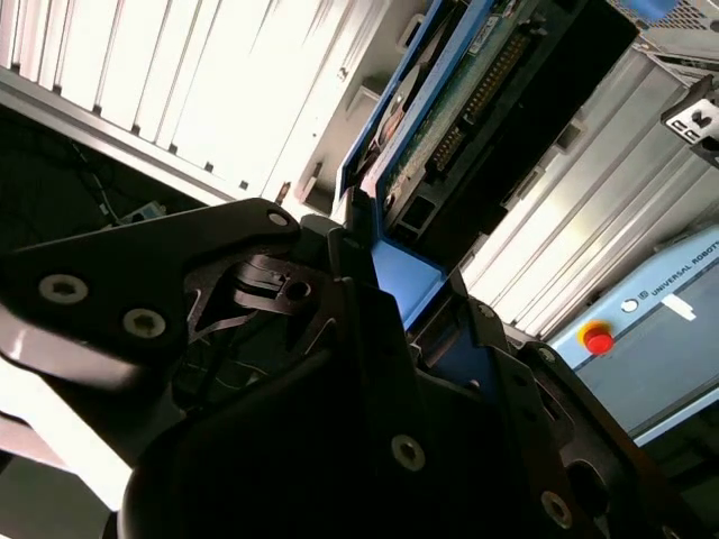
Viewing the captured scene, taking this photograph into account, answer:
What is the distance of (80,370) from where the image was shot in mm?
64

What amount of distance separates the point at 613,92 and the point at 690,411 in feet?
1.418

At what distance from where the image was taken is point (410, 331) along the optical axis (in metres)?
0.138

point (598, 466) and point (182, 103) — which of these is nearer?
point (598, 466)

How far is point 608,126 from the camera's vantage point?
0.428m

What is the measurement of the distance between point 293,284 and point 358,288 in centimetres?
2.2

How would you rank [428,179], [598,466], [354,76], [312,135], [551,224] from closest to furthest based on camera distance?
1. [598,466]
2. [428,179]
3. [354,76]
4. [312,135]
5. [551,224]

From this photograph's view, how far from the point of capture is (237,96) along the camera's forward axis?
0.428m

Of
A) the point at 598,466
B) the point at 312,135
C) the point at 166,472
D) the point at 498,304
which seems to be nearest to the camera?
the point at 166,472

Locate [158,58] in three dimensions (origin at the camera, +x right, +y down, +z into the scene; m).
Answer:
(-0.187, -0.196, 0.414)

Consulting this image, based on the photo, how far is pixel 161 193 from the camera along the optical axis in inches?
54.41

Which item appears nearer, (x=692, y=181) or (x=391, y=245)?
(x=391, y=245)

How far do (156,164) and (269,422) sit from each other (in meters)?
0.465

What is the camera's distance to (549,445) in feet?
0.271

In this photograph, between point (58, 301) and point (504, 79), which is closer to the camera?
point (58, 301)

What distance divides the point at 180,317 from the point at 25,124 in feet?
5.234

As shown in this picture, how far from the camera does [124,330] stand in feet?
0.216

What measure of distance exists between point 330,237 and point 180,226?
40 millimetres

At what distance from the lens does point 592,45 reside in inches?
4.04

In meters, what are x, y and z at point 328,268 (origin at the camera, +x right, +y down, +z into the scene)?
(-0.007, 0.000, 0.113)

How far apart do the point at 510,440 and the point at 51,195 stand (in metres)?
1.665

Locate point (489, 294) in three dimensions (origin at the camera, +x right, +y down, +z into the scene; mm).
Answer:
(157, 33, 530)

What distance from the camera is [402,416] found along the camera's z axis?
72 millimetres
